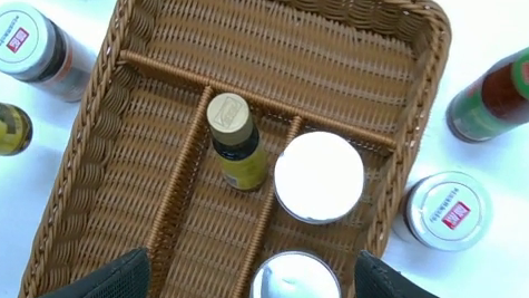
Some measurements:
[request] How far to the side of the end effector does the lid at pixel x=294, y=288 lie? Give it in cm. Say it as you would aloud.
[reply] Right by two centimetres
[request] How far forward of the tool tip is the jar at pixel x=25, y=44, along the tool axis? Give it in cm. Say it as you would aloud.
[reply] Twenty-six centimetres
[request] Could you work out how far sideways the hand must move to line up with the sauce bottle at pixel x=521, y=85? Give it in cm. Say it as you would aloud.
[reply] Right by eighteen centimetres
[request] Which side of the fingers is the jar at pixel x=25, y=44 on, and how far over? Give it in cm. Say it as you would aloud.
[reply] Left by twenty centimetres
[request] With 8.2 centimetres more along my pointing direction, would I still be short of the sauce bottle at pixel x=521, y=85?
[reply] Yes
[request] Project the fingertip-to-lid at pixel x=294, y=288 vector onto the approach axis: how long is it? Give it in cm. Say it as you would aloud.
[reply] Six centimetres
